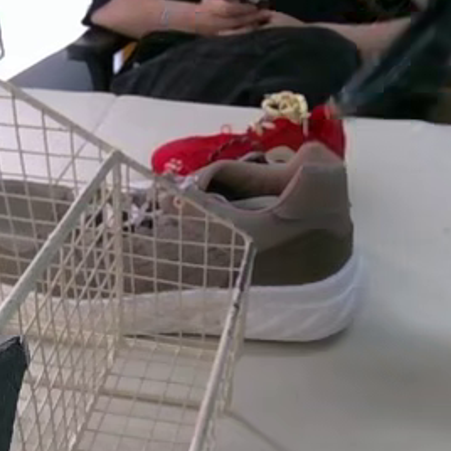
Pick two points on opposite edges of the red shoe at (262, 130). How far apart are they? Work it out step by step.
True size ≈ 14.1 cm
Opposite edges: (171, 141), (340, 122)
Apparent size = sqrt((340 - 171)^2 + (141 - 122)^2) = 170 px
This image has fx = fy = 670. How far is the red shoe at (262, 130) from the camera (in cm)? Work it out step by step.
Depth = focal length * true size / apparent size = 670 * 14.1 / 170 = 55.6 cm
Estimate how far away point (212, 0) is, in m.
1.038
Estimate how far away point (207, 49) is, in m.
0.900
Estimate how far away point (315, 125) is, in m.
0.541
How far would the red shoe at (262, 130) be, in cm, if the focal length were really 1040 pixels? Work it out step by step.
Depth = focal length * true size / apparent size = 1040 * 14.1 / 170 = 86.3 cm
